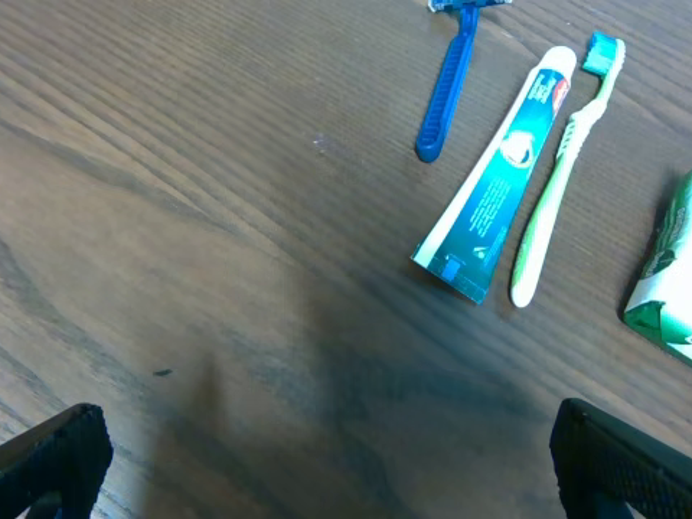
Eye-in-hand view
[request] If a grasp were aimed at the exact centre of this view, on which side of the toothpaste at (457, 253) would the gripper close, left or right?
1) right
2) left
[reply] 2
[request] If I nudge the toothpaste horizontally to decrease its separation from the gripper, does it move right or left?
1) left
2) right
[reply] 1
